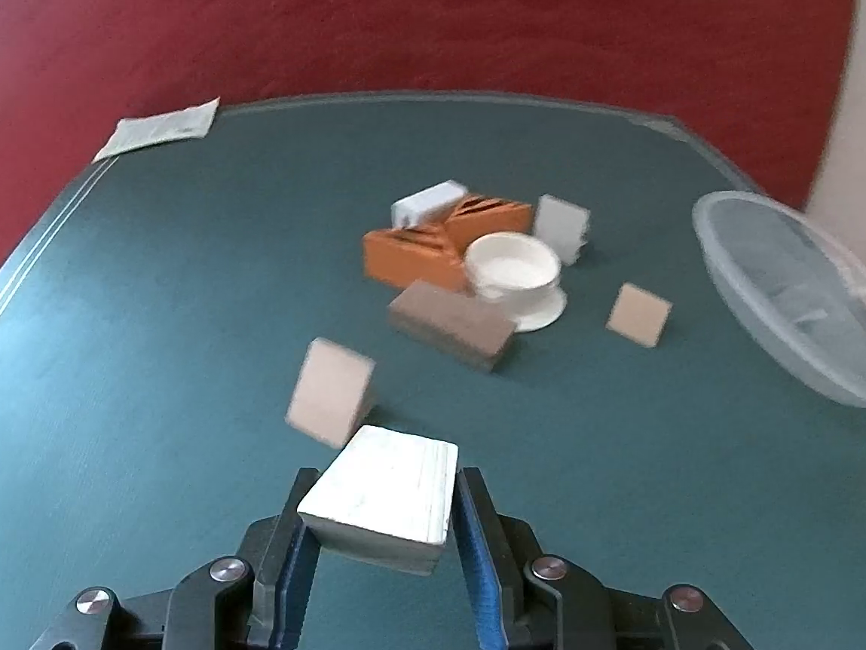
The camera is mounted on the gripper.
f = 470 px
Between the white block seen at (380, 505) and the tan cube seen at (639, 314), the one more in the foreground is the white block.
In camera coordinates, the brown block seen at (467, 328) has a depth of 22 cm.
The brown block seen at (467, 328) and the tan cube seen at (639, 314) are 10 cm apart.
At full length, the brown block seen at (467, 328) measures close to 6 cm.
